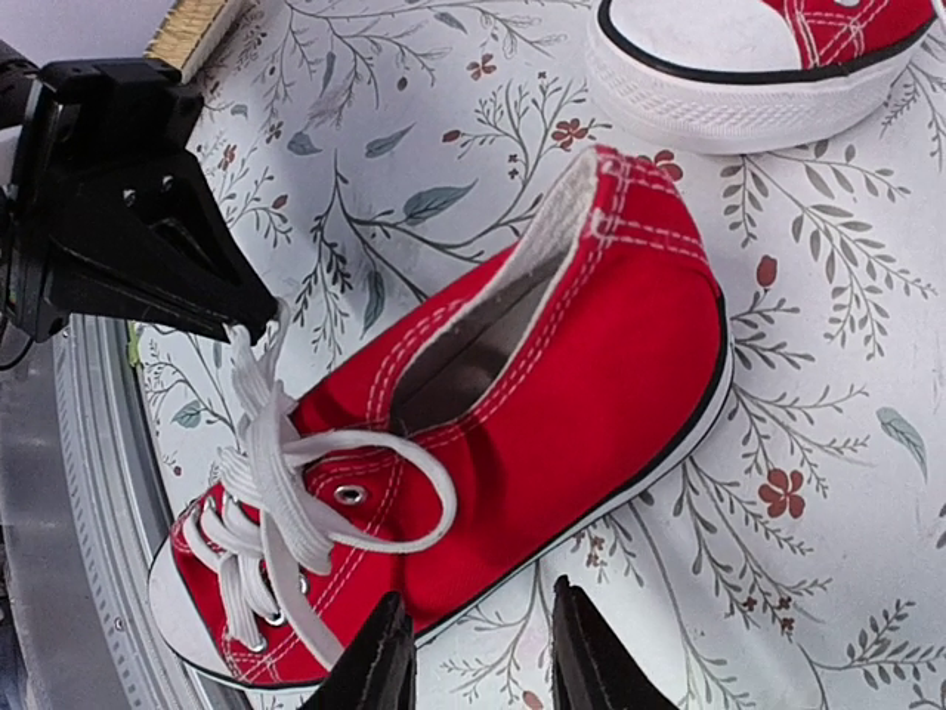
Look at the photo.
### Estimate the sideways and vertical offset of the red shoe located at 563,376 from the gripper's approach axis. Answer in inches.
0.7in to the right, then 1.5in up.

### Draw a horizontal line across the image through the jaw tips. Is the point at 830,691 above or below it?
Below.

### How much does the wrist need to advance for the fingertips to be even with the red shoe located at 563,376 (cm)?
Roughly 2.9cm.

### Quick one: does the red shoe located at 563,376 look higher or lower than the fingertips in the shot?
Higher.

